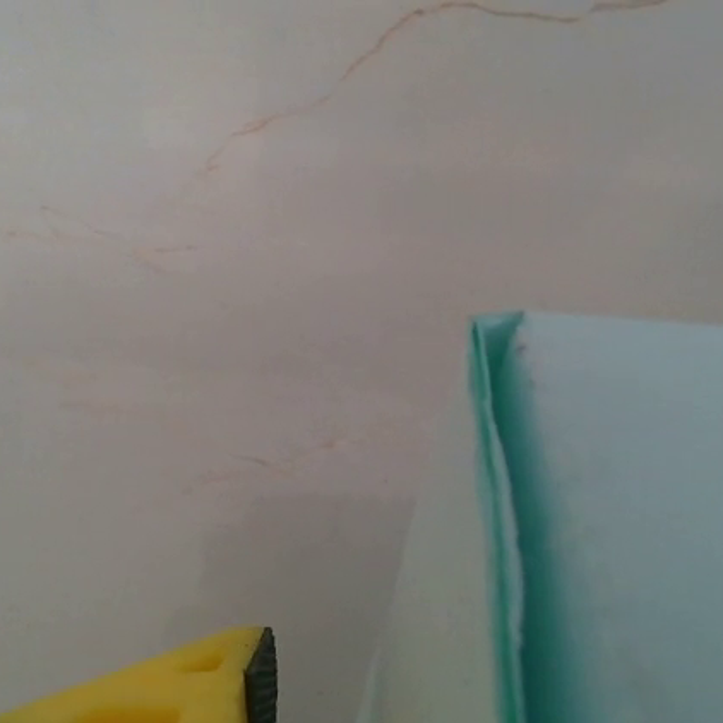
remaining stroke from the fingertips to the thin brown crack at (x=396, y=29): 10.9 centimeters
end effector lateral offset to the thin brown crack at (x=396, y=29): right by 1.1 centimeters
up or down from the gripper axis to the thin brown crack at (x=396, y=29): up
